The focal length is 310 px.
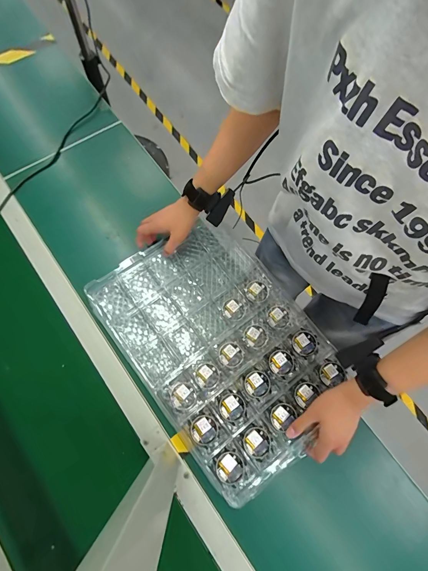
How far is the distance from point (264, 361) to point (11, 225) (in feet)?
1.988

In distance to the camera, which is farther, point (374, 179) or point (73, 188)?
point (73, 188)

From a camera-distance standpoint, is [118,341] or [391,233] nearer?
[391,233]

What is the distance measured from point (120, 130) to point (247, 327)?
596 millimetres

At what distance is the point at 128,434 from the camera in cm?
55.6

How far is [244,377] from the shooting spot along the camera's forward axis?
1.791 ft

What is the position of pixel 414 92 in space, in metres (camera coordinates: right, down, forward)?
(0.140, -0.135, 0.214)

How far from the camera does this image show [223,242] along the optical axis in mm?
625

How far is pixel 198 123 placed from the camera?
2175 mm

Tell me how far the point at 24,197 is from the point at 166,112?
147.9cm

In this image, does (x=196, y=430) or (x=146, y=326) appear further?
(x=146, y=326)

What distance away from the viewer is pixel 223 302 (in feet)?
1.971

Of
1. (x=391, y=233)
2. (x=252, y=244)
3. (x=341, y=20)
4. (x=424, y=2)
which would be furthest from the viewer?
(x=252, y=244)

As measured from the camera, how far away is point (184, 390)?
1.770ft

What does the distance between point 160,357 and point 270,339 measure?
20.6cm

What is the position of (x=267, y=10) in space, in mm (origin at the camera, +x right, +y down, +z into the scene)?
(47, -241, 269)

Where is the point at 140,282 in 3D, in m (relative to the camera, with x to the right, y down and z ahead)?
(-0.145, -0.006, 0.605)

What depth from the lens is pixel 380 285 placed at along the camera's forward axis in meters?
0.450

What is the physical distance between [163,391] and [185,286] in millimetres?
195

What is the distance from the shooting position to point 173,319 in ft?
1.921

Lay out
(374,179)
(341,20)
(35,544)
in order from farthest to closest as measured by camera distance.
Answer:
(35,544)
(374,179)
(341,20)

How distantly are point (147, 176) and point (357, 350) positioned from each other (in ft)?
2.411

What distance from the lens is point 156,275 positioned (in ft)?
1.979
